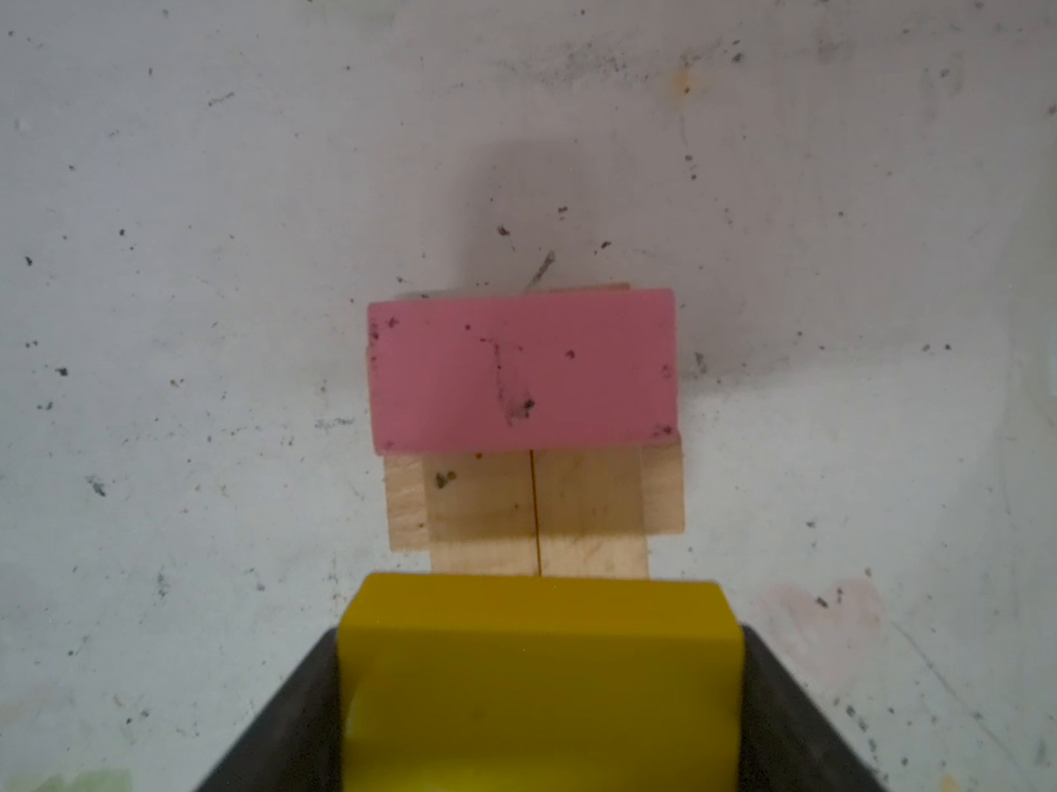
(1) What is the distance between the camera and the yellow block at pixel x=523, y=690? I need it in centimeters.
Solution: about 8.0 cm
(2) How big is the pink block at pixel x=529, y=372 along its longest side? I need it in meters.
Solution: about 0.060 m
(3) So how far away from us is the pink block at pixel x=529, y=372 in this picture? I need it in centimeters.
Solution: about 11.0 cm
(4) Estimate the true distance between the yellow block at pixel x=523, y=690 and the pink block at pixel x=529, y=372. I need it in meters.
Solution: about 0.050 m
